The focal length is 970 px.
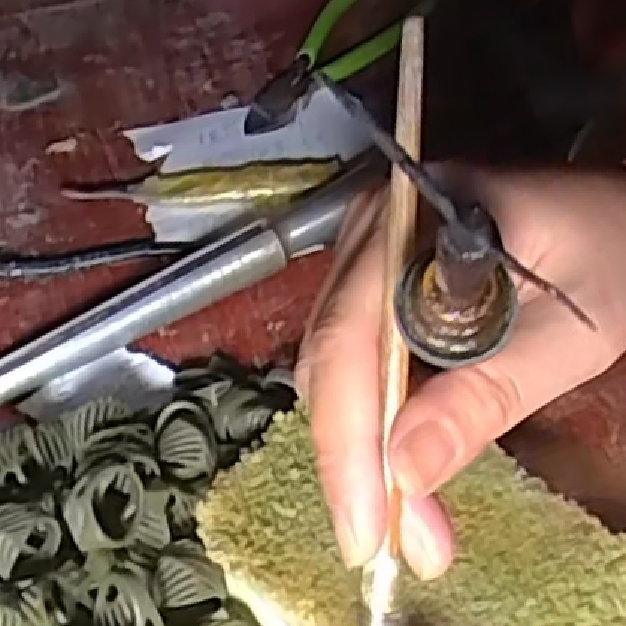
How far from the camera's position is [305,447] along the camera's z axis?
1.059 ft

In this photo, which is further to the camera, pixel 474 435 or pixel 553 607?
pixel 553 607

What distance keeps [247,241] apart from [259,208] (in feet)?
0.169

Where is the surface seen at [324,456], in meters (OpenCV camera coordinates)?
(0.003, 0.031, 0.214)

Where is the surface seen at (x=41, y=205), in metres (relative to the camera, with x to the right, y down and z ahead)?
(-0.132, -0.052, 0.465)

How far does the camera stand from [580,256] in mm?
238

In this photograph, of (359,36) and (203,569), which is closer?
(203,569)

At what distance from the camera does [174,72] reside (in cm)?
53.3

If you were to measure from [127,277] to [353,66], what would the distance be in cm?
17.8

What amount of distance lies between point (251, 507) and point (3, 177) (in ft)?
0.829

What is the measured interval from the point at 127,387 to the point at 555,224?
208 millimetres

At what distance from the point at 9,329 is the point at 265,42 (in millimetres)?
232

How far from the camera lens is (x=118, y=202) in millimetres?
458

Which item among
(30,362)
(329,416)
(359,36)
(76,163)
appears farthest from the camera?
(359,36)

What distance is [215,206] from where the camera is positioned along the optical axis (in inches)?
17.81

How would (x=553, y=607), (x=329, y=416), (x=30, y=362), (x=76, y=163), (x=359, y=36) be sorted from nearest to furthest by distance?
(x=329, y=416), (x=553, y=607), (x=30, y=362), (x=76, y=163), (x=359, y=36)

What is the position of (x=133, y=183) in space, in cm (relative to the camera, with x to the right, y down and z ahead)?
(-8.8, -6.4, 47.1)

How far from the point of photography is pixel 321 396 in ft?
0.710

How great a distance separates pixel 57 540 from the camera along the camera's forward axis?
307 mm

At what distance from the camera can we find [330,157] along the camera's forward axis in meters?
0.476

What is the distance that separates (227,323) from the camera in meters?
0.411

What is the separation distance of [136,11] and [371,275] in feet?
1.330

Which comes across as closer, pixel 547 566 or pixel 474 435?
pixel 474 435
